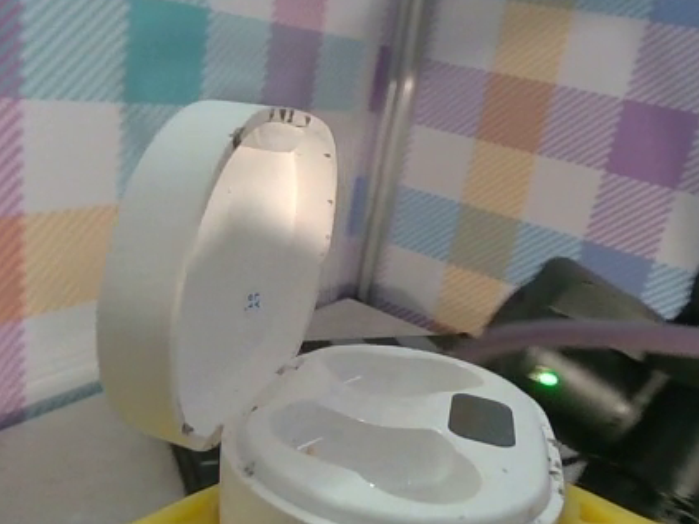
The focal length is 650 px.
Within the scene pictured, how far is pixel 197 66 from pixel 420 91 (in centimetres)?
37.3

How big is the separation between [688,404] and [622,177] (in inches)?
21.81

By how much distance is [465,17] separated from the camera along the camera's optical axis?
84.4cm

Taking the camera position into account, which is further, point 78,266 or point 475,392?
point 78,266

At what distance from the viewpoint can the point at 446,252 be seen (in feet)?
3.00

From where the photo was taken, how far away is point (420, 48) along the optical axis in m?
0.88

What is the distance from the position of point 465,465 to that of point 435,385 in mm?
21

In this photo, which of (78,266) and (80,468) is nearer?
(80,468)

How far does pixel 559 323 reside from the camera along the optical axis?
0.25m

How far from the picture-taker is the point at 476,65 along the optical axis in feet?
2.78

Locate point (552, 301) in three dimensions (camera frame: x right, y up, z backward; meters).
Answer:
(0.084, -0.016, -0.264)

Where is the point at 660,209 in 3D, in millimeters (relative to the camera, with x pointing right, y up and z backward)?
(369, 63, -750)

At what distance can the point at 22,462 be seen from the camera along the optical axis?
493 mm

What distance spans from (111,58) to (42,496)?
34.0cm

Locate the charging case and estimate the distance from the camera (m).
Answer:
(387, 504), 0.058 m

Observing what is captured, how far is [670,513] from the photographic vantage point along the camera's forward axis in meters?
0.27

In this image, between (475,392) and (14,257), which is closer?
(475,392)

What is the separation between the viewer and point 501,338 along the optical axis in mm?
269
